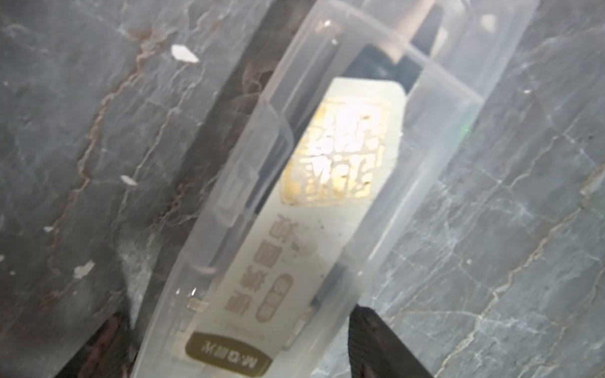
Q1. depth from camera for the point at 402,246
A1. 10.9 cm.

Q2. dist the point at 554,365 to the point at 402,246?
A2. 9.2 cm.

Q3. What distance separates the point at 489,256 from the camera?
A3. 12.3 cm.

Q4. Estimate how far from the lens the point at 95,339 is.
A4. 7.5 cm.

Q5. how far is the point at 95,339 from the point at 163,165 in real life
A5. 4.1 cm.

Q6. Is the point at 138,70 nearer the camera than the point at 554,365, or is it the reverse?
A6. The point at 138,70.

